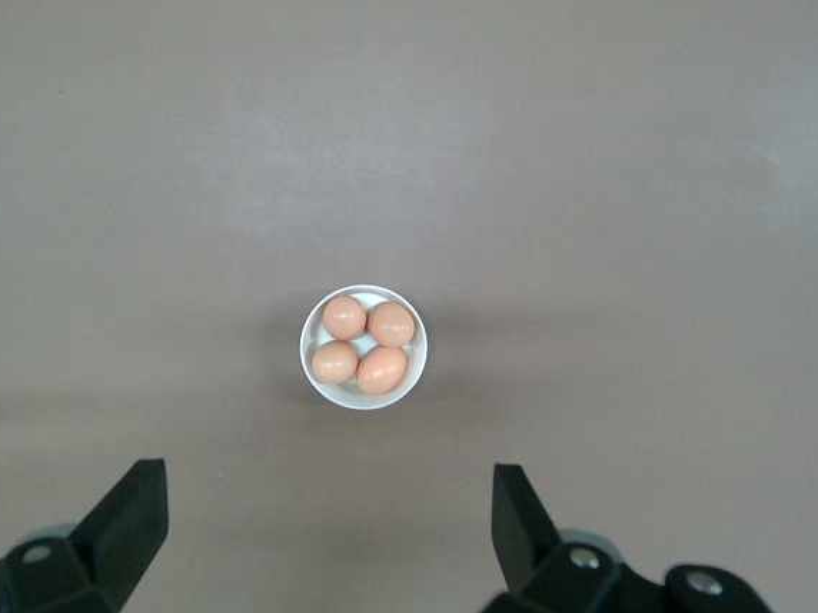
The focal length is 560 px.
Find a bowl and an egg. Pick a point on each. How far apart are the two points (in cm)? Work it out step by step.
Bowl: pixel (315, 335), depth ≈ 53.9 cm
Egg: pixel (382, 370), depth ≈ 51.9 cm
Offset in the image plane ≈ 7.2 cm
Depth offset = 53.9 − 51.9 = 2.0 cm
Total distance = √(offset in the image plane² + depth offset²) = √(7.2² + 2.0²) = 7.5 cm
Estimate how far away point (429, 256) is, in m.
0.563
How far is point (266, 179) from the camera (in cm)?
55.3
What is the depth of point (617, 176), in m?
0.559
